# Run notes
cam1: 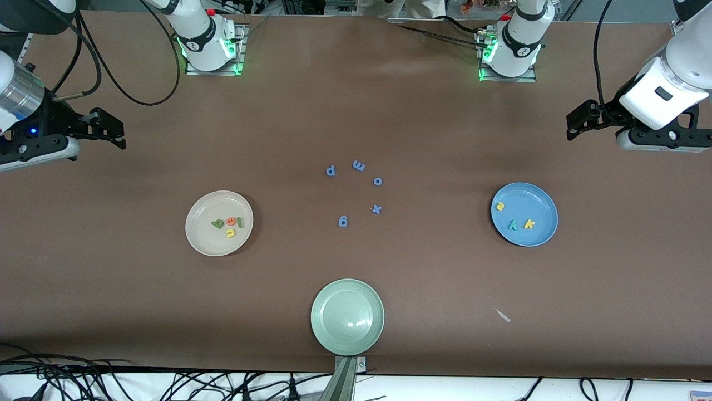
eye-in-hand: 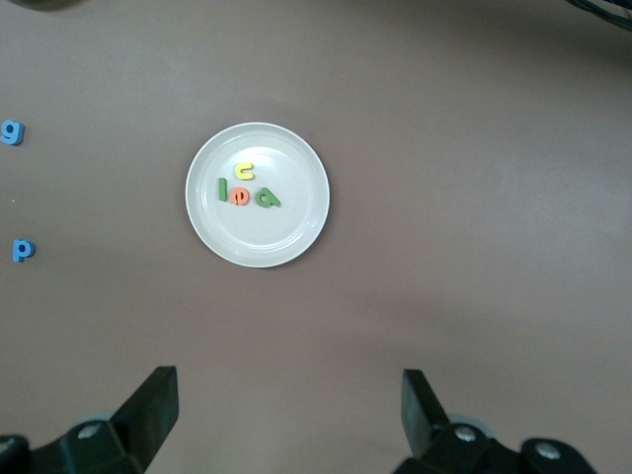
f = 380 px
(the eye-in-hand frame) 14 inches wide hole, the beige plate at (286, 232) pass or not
Yes.
